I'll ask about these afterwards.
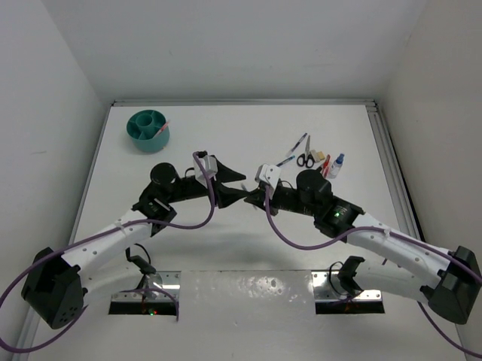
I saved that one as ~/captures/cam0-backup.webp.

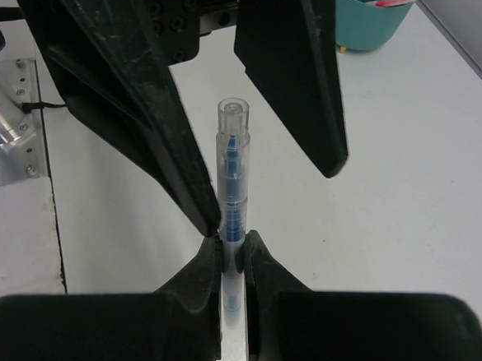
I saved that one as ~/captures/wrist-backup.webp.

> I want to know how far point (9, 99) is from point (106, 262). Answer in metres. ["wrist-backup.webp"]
It comes to 0.23 m.
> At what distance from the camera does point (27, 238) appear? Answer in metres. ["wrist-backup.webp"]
The depth is 0.35 m.
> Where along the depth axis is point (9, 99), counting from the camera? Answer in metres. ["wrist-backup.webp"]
It's 0.38 m away.
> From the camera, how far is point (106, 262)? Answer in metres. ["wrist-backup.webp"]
Its depth is about 0.35 m.
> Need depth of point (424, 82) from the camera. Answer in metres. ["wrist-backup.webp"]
It's about 0.54 m away.
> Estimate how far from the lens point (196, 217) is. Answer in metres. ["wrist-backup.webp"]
It's roughly 0.10 m from the lens.
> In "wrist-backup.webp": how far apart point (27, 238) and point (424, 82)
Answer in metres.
approx 0.62 m
